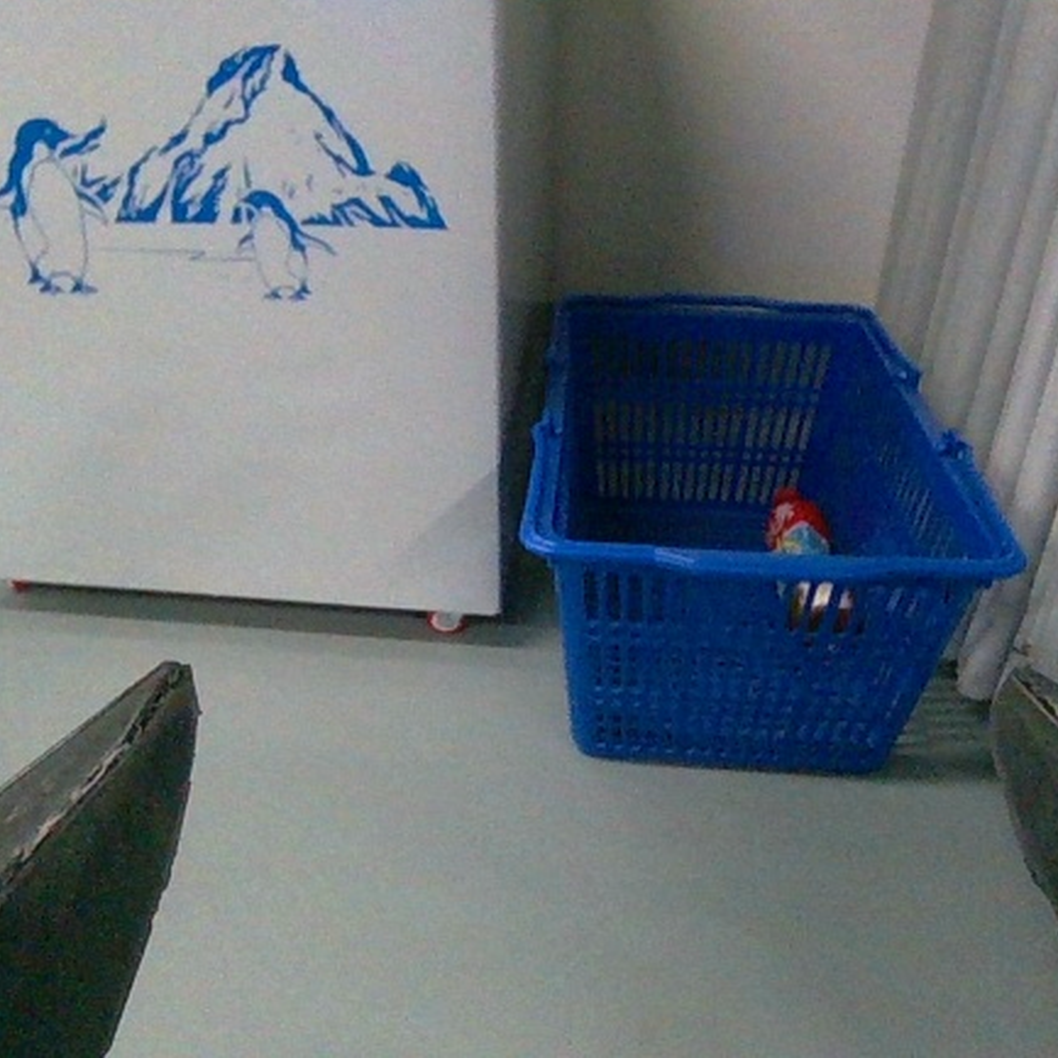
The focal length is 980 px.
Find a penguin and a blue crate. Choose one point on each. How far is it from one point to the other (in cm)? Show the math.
Penguin: pixel (47, 201), depth ~ 72.1 cm
Blue crate: pixel (692, 404), depth ~ 106.5 cm
Difference across the image ~ 55.9 cm
Depth difference = 106.5 - 72.1 = 34.4 cm
Straight-line distance = sqrt(difference across the image**2 + depth difference**2) = sqrt(55.9**2 + 34.4**2) = 65.6 cm
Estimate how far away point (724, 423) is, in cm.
107.0
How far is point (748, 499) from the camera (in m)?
1.112
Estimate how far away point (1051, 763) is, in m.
0.090
